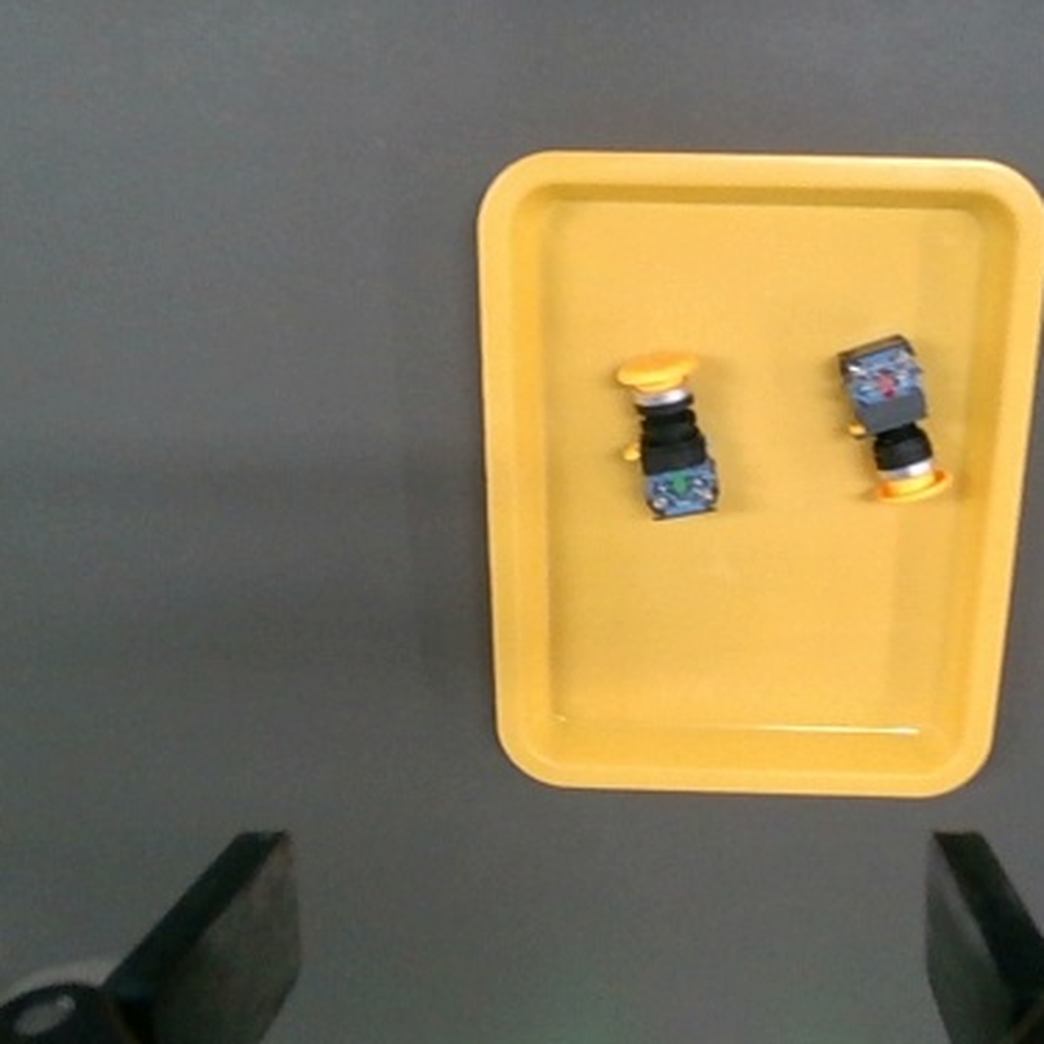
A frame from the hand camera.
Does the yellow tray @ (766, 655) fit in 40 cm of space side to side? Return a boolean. true
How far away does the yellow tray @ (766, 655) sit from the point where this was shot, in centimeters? In camera coordinates, the yellow tray @ (766, 655) has a depth of 59.8 cm.
